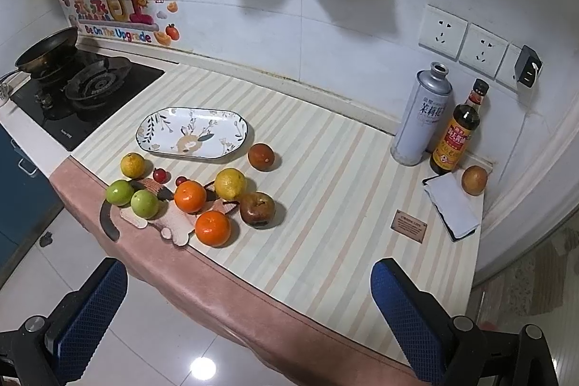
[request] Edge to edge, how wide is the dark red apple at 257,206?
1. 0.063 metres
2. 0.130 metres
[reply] 1. 0.063 metres
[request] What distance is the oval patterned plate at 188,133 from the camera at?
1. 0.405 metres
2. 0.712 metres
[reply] 2. 0.712 metres
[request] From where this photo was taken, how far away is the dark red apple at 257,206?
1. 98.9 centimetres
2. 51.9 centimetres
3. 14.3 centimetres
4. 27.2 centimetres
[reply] 2. 51.9 centimetres
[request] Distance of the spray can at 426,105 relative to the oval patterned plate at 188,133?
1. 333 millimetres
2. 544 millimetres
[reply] 2. 544 millimetres
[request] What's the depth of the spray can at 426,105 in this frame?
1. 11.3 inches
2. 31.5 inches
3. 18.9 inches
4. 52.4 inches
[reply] 3. 18.9 inches
